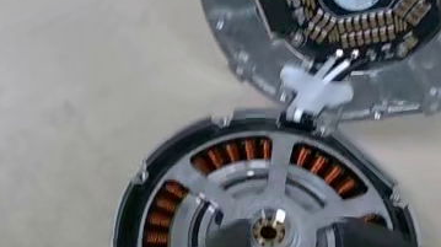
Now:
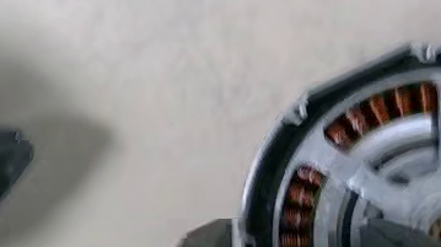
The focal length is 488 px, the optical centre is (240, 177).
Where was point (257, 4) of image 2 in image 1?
[32, 189]
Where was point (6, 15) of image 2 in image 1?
out of view
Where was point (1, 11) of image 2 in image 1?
out of view
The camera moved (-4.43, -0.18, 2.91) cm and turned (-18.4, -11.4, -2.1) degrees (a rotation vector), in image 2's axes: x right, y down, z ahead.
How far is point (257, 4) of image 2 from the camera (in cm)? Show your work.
Match in image 1: (32, 189)
Lens distortion: small
Corrected for the turn = (32, 189) rotated by (18.4, 11.4, 2.1) degrees = (136, 26)
Parallax in x = 136 - 257 = -121 px
Pixels from centre = 136 - 240 = -104 px
Depth = (focal length * move right - pixels from centre * move ahead) / parallax = (488 * (-4.43) - (-104) * 2.91) / (-121) = (-2161.84 - (-302.64)) / (-121) = -1859.2 / (-121) = 15.4 cm
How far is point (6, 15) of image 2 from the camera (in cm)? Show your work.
Match in image 1: out of view, so can't triangulate
Depth: about 16.4 cm
